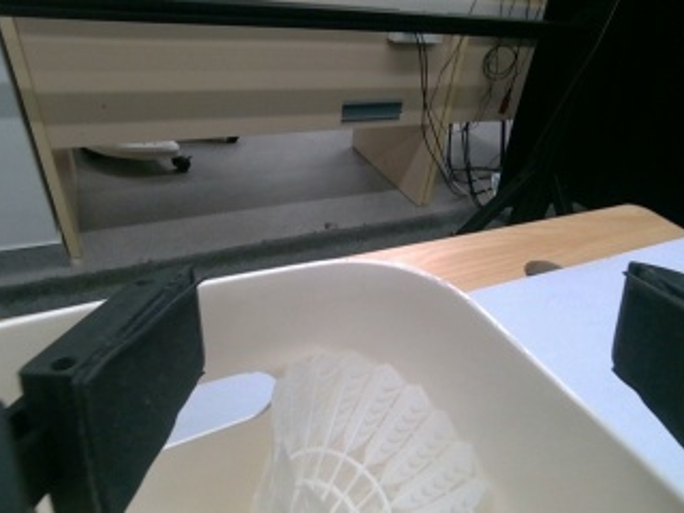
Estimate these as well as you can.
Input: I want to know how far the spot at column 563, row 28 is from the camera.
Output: 45.4 inches.
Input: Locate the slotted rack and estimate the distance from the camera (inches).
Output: This photo doesn't show any slotted rack.
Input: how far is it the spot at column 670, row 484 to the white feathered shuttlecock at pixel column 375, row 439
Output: 3.7 inches.
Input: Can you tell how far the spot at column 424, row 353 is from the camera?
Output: 5.7 inches.
